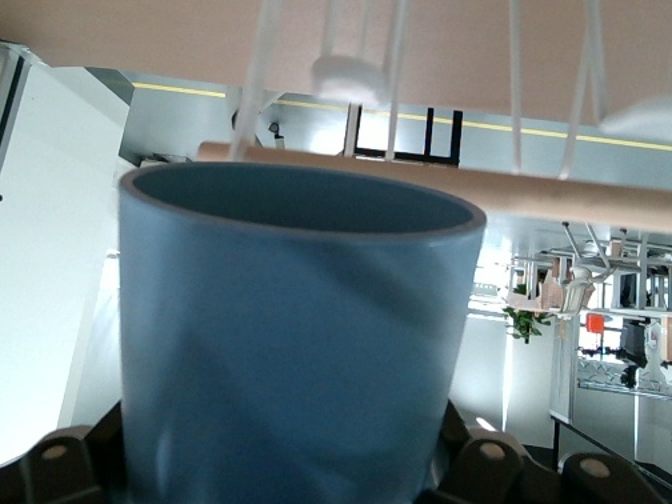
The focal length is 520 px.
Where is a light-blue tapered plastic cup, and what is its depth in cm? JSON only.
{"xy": [295, 330], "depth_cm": 8.0}
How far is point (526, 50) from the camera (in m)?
0.401
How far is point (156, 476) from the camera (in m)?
0.094
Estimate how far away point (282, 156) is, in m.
0.182
